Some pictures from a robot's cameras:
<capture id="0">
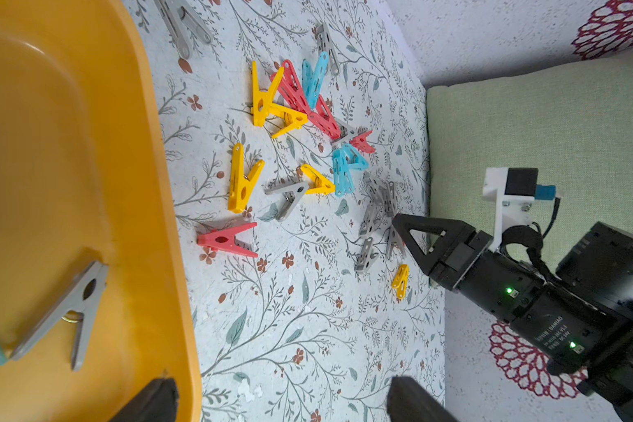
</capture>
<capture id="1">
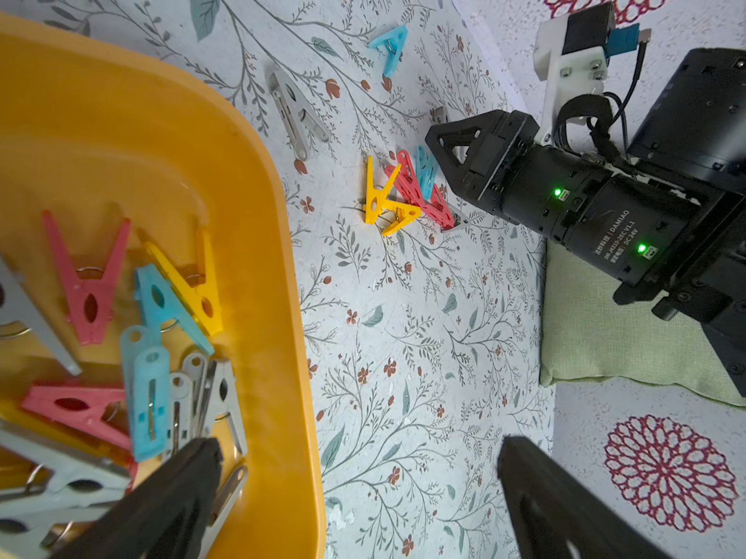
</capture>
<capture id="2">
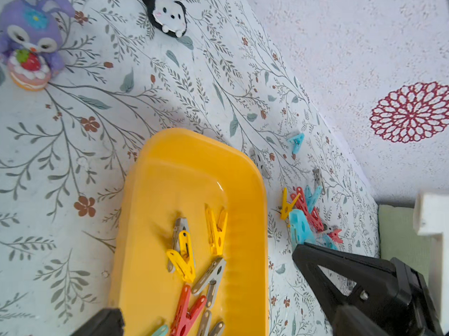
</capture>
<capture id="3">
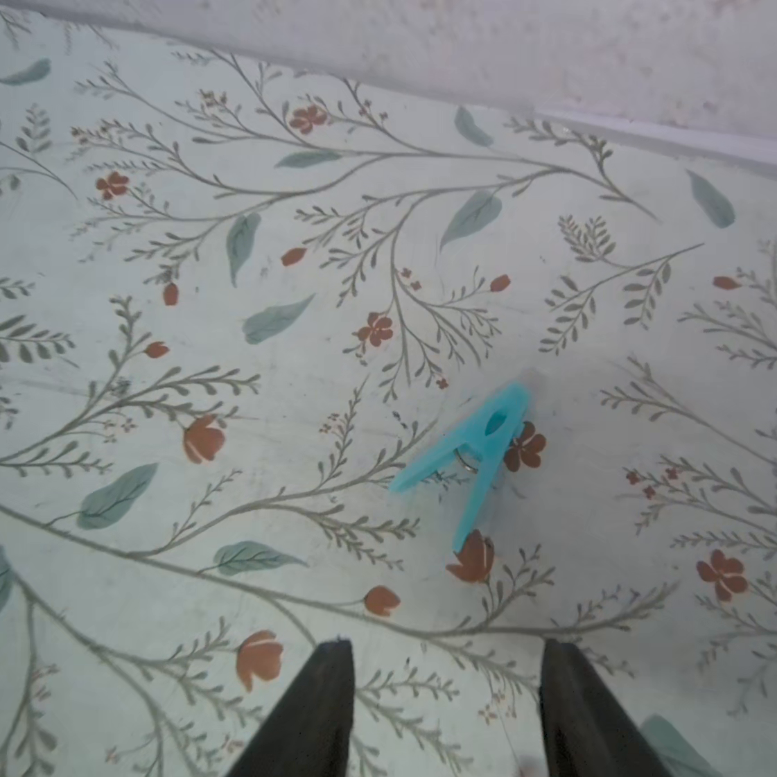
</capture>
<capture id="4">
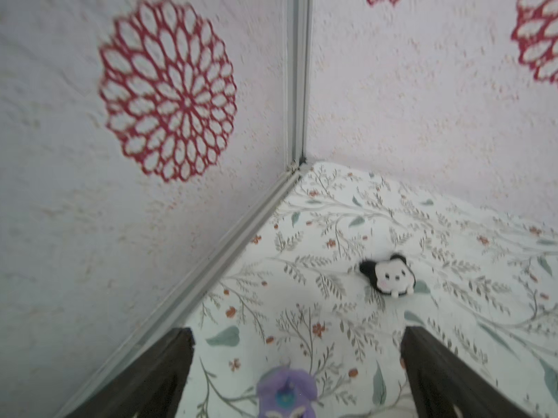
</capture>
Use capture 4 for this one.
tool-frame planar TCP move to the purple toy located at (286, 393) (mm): left 11 / down 94
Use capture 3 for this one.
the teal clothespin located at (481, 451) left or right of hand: right
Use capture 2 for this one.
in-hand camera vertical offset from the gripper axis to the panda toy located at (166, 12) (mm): up 137
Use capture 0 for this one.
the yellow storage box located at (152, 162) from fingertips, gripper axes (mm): left 69 / up 56 / forward 78
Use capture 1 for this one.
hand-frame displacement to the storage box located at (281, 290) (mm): left 41 / up 14 / forward 71
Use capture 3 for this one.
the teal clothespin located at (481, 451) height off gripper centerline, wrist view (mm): up 7
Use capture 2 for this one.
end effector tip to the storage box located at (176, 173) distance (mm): 204
